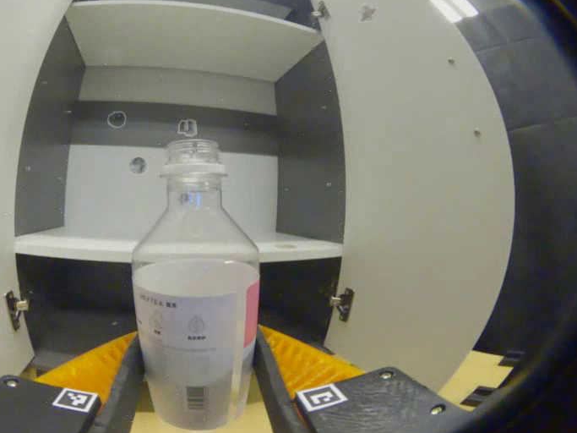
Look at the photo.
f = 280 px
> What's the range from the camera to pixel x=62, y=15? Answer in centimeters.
20cm
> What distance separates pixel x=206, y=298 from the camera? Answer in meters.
0.10m
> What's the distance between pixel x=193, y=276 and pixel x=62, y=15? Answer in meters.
0.51m
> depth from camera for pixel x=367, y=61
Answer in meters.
0.36m
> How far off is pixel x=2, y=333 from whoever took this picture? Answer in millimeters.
142mm
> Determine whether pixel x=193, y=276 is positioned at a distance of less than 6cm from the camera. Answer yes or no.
no
